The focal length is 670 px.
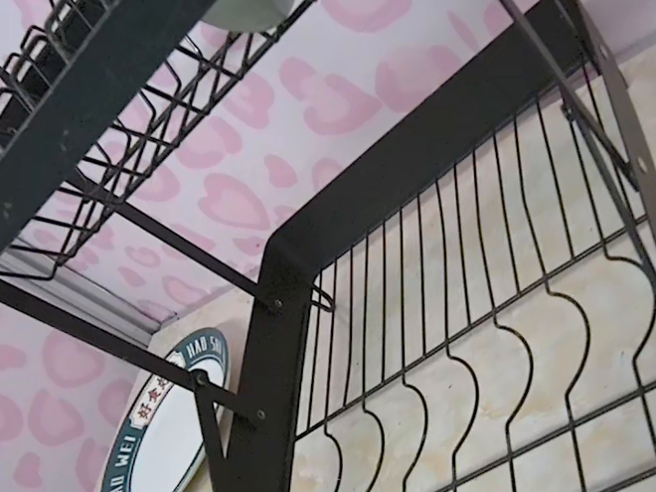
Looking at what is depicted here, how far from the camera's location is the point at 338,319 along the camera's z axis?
536mm

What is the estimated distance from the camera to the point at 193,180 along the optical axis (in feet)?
2.324

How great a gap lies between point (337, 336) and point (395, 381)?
0.094 metres

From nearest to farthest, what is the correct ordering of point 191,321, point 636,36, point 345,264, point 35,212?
point 35,212 < point 636,36 < point 345,264 < point 191,321

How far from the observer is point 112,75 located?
9.01 inches

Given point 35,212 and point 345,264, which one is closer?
point 35,212

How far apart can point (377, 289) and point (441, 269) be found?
0.067m

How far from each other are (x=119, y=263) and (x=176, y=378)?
0.483 m

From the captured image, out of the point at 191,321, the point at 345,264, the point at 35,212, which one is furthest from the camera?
the point at 191,321

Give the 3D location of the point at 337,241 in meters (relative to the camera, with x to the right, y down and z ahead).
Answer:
(0.011, 0.000, 0.546)

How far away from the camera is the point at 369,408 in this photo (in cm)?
44.4

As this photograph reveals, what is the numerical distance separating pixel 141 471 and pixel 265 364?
273mm

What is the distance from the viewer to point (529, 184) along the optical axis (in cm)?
42.9

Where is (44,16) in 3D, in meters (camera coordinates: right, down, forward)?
(-0.212, -0.158, 0.617)

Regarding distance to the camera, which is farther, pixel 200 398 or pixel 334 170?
pixel 334 170

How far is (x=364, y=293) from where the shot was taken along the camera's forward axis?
0.522 metres

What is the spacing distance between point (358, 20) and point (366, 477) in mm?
310

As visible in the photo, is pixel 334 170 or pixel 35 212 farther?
pixel 334 170

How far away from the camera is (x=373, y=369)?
462 millimetres

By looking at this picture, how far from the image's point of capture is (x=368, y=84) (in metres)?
0.563

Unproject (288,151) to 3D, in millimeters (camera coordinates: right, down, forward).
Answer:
(-29, -73, 642)

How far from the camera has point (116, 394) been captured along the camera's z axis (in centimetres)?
90.6

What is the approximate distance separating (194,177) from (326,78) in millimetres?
194
